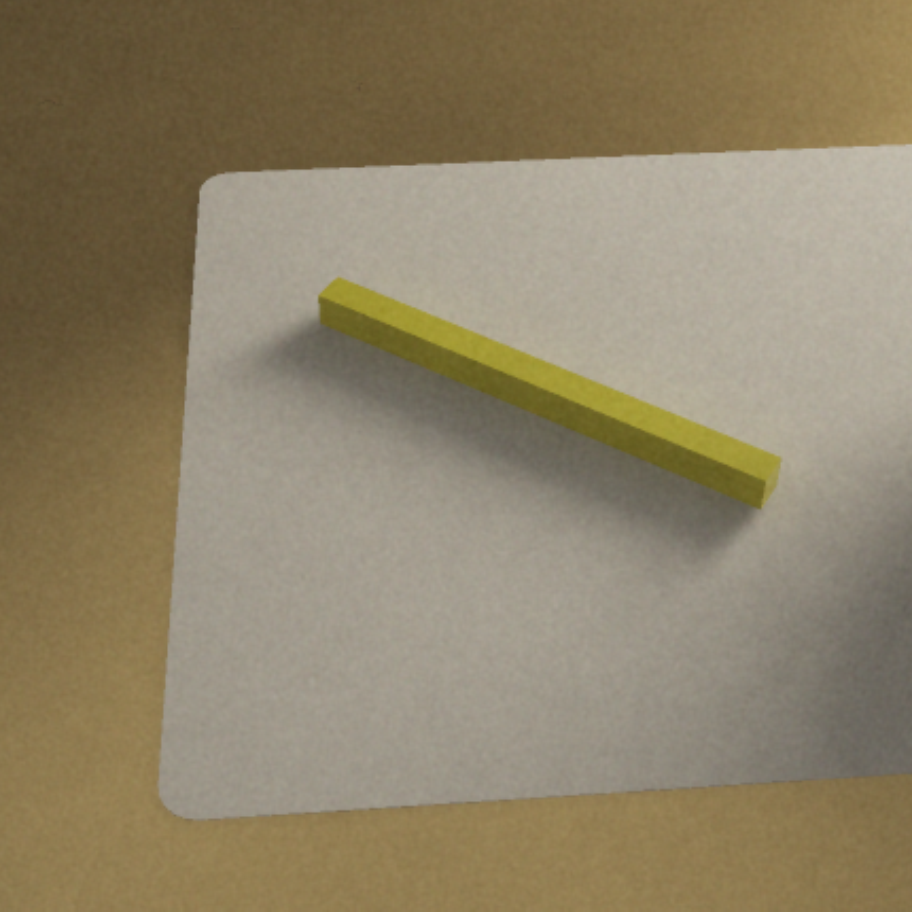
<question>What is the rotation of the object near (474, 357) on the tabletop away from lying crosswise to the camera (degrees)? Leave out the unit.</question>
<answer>32</answer>
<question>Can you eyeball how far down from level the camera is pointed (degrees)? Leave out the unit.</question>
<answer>46</answer>
